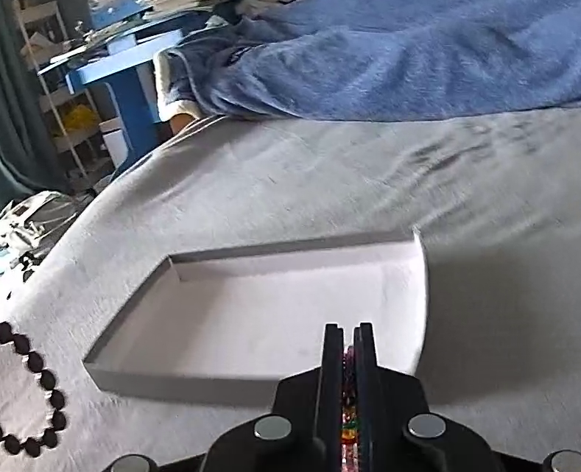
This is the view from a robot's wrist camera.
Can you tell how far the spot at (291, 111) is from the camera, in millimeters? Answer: Approx. 1045 millimeters
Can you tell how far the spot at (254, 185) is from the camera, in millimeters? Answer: Approx. 738 millimeters
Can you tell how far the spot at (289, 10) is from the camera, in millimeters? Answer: Approx. 1283 millimeters
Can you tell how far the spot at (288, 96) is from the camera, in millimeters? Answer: Approx. 1037 millimeters
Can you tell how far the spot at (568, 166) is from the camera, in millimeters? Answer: Approx. 526 millimeters
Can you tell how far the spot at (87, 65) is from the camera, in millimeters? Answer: Approx. 1625 millimeters
